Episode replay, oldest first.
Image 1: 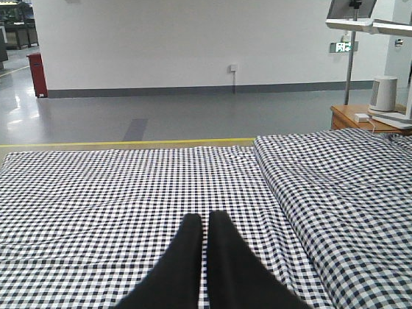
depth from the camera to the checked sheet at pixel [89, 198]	1.1 metres
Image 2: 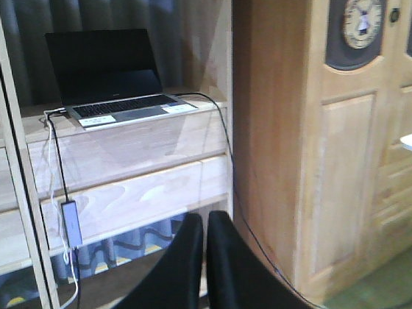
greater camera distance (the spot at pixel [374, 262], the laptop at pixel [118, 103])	The spot at pixel [374, 262]
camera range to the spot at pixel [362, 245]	1.4 metres
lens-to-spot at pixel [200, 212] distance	1.3 metres
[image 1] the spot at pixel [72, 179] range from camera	1.3 metres
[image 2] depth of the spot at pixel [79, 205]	0.9 metres
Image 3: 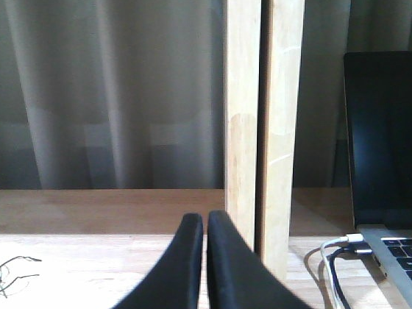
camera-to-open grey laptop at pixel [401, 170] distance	0.4 metres
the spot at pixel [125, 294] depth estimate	0.4 metres
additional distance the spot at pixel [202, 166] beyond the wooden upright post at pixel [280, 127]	0.4 metres
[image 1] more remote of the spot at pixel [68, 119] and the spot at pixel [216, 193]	The spot at pixel [68, 119]
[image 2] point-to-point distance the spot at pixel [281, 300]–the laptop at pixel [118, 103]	1.0 metres
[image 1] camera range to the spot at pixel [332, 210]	0.9 metres
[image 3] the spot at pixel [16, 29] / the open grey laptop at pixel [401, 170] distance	0.6 metres
